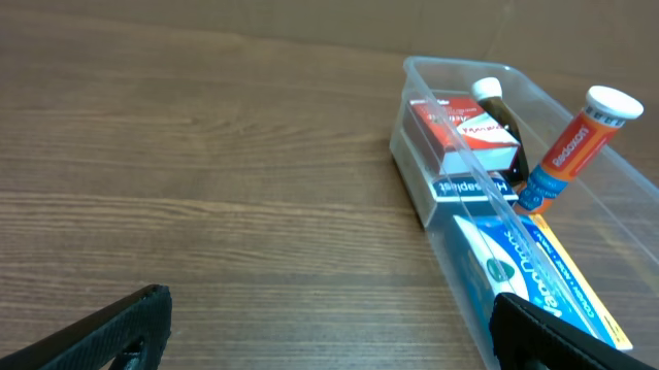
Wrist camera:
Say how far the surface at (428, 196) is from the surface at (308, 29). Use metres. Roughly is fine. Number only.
0.40

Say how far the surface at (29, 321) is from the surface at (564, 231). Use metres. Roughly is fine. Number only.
0.44

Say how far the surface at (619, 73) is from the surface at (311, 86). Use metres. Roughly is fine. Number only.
0.63

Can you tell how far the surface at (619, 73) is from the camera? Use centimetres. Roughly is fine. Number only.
65

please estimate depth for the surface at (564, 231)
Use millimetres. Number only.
330

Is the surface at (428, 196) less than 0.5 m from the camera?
Yep.

